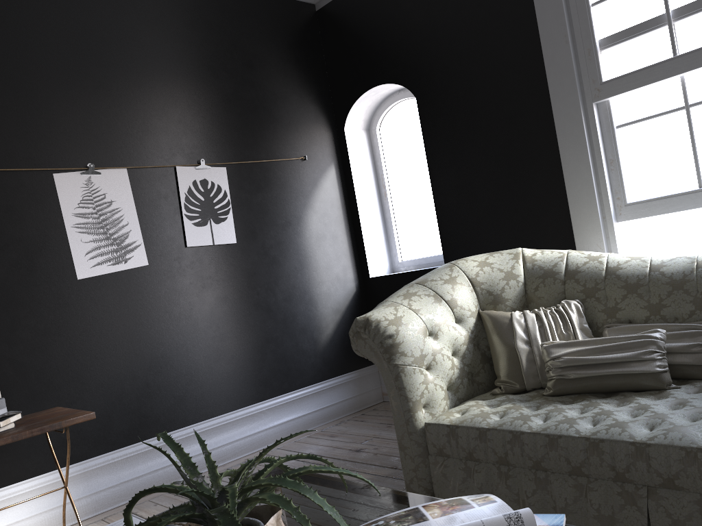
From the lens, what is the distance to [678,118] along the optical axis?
3.34 metres

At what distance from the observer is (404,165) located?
527cm

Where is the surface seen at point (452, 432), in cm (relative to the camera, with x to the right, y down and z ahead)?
(45, 70, 269)

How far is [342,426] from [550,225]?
2.14m

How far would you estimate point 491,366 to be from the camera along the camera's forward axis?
3225 millimetres

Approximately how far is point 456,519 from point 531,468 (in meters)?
1.40

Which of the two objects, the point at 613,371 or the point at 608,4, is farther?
the point at 608,4

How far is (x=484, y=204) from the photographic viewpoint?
4.34 m

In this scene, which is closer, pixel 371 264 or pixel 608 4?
pixel 608 4

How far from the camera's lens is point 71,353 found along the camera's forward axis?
3.64 meters

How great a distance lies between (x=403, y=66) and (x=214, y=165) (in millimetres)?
1644

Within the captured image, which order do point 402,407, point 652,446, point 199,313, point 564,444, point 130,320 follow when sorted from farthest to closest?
point 199,313, point 130,320, point 402,407, point 564,444, point 652,446

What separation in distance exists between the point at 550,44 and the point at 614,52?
0.38 m

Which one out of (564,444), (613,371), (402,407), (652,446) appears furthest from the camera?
(402,407)

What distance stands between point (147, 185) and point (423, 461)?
258cm

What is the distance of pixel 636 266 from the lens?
3.04 meters

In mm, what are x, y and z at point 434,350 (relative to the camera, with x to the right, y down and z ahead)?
(415, 372, 3004)

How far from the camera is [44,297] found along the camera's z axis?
11.7 feet

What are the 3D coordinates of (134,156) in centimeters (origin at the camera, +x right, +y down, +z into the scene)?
(-144, -79, 405)

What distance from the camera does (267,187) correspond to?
15.6 ft

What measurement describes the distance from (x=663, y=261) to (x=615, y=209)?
0.71 metres

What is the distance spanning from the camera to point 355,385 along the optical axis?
201 inches
